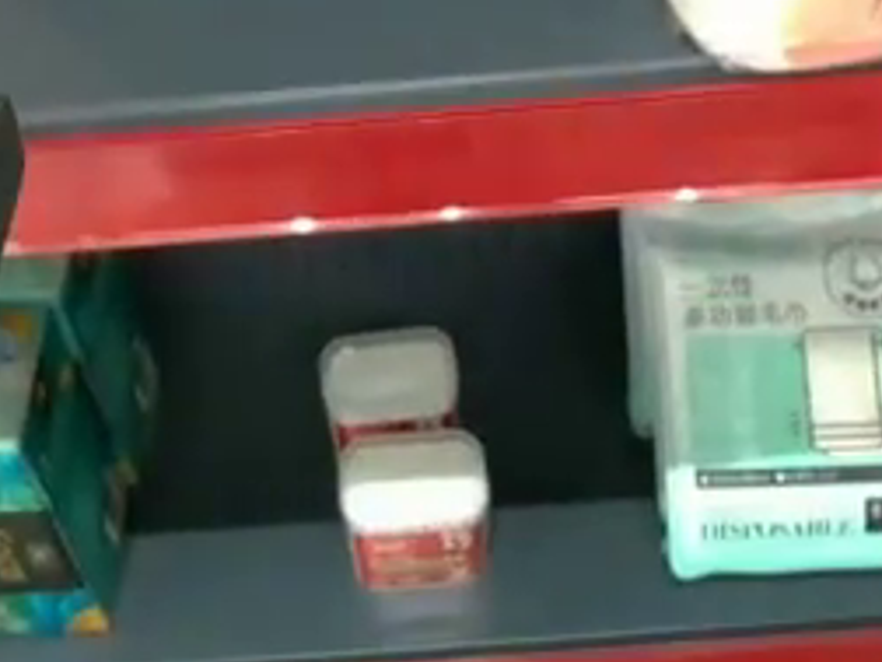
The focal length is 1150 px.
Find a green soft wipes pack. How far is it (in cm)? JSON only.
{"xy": [806, 408], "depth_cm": 66.0}
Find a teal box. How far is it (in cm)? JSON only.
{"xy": [19, 565], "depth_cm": 60.5}
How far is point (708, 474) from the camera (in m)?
0.650
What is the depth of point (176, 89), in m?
0.394
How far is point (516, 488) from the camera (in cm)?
71.6
